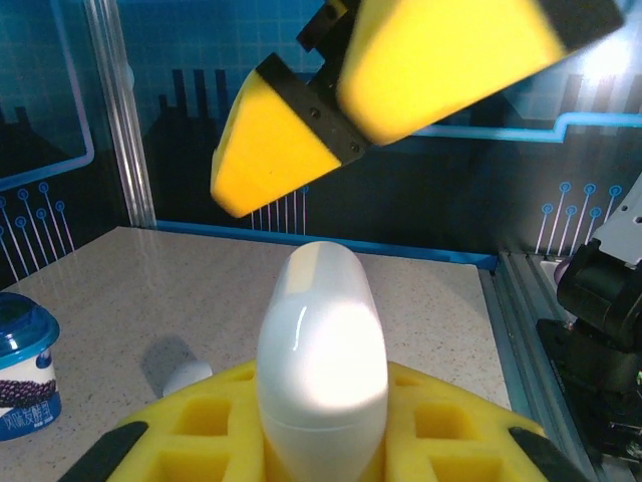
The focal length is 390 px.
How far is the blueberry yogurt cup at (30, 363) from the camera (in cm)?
35.2
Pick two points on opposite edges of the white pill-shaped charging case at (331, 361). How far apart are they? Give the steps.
Physical span ≈ 2.0 cm
Edges: (256, 361), (386, 361)
Span in pixels = 386 - 256 = 130 px
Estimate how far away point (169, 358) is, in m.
0.449
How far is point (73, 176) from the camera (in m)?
0.688
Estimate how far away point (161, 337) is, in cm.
48.2
